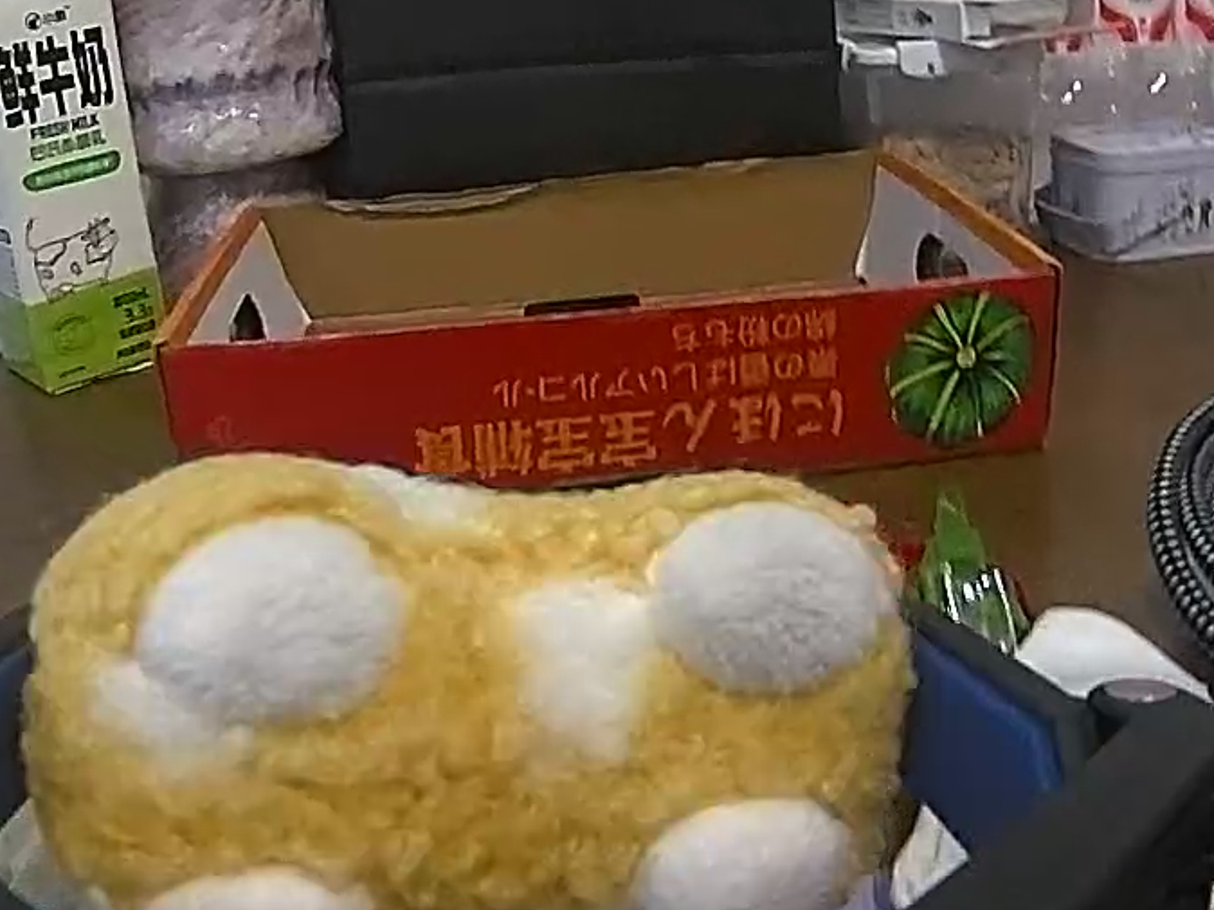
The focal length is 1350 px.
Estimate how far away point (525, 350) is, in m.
0.462
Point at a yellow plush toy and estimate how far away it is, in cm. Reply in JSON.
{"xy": [339, 727], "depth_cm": 11.0}
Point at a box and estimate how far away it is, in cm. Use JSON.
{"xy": [820, 312], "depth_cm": 46.0}
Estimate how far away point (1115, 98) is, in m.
0.753
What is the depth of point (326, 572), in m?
0.112
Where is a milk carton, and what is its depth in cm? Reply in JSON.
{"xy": [29, 35], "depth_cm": 60.9}
